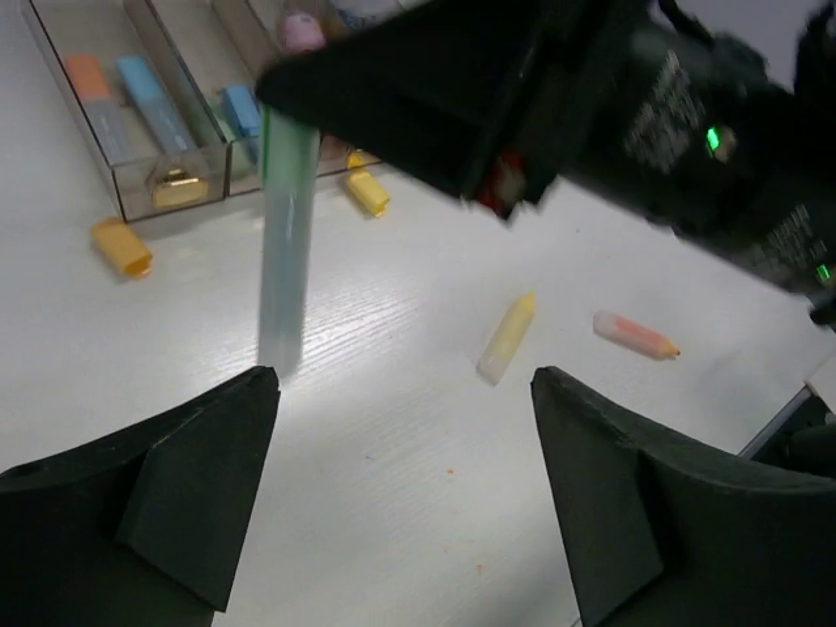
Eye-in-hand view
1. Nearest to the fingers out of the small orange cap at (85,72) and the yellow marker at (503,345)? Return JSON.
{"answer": "yellow marker"}
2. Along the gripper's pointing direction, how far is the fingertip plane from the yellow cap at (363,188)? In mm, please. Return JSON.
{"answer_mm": 295}
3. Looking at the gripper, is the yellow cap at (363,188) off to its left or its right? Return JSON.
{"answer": "left"}
